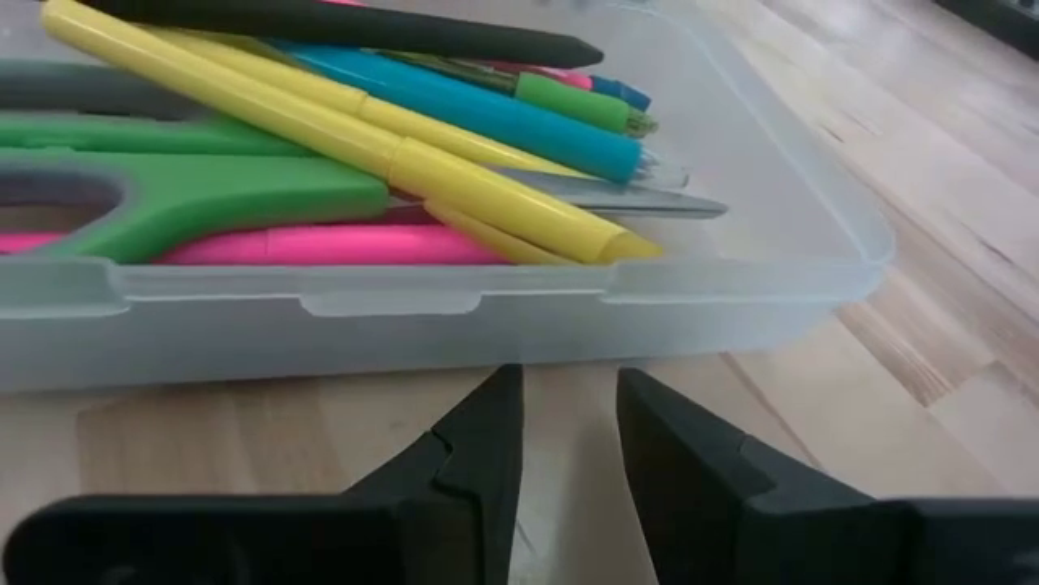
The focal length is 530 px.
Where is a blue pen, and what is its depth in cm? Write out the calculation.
Pixel: (543, 132)
Opposite edges: (275, 40), (639, 166)
Size in the image = sqrt((639 - 275)^2 + (166 - 40)^2) = 385 px
True size: about 8.4 cm
Depth = focal length * true size / size in the image = 530 * 8.4 / 385 = 11.6 cm
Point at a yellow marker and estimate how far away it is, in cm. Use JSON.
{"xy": [416, 168], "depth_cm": 10.2}
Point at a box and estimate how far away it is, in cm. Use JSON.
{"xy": [106, 324], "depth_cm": 7.5}
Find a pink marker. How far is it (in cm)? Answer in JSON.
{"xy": [301, 244], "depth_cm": 9.7}
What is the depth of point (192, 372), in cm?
9.1
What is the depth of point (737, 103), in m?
0.152
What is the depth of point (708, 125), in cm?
16.0
